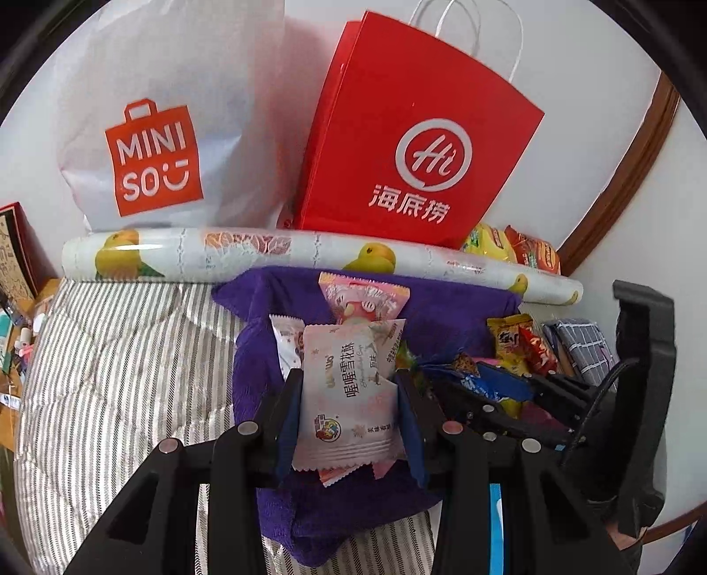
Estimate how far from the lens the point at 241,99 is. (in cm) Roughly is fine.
around 14 centimeters
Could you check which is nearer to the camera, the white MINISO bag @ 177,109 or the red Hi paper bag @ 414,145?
the white MINISO bag
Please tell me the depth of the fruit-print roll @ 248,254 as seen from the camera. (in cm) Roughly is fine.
around 22 centimeters
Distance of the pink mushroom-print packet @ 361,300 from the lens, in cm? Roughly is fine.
around 21 centimeters
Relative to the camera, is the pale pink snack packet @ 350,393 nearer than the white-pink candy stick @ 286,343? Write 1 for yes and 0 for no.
1
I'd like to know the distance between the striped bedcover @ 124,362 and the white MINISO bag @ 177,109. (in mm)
around 204 millimeters
